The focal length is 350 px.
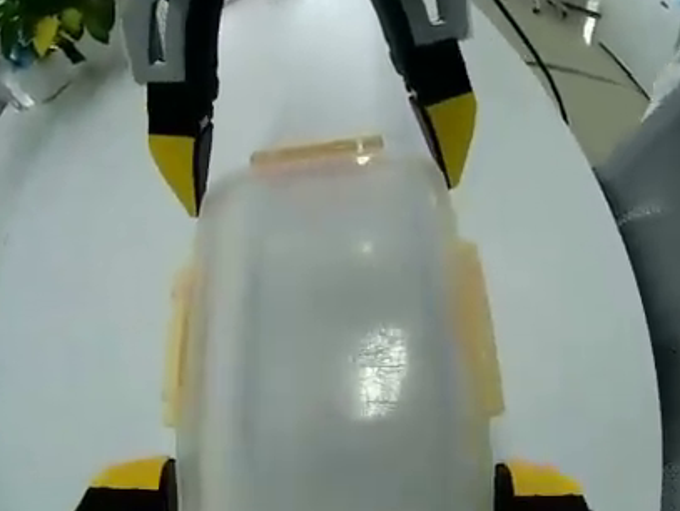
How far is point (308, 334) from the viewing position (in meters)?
0.16

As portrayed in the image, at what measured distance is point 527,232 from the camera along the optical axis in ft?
0.68

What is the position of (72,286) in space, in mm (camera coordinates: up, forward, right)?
(-18, 236, -226)

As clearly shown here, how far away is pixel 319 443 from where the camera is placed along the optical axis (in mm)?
137

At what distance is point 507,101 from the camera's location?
0.27 metres

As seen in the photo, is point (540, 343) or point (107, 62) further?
point (107, 62)

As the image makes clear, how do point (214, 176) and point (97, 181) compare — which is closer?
point (214, 176)

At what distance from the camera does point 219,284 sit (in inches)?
7.00

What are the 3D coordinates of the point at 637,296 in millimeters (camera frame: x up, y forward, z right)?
(-20, 175, 201)

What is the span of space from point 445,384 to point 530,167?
0.591ft

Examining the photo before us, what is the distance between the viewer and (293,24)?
1.318 feet

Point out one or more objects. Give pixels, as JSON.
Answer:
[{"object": "long white desk", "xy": [29, 306]}]

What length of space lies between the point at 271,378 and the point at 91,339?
0.16 meters

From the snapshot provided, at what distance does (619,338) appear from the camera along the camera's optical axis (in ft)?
0.54

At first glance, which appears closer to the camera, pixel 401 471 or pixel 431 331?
pixel 401 471

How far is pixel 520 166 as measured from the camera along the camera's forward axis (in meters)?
0.23

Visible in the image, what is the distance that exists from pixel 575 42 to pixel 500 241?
287.8cm

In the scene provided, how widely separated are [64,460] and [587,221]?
41.6 centimetres
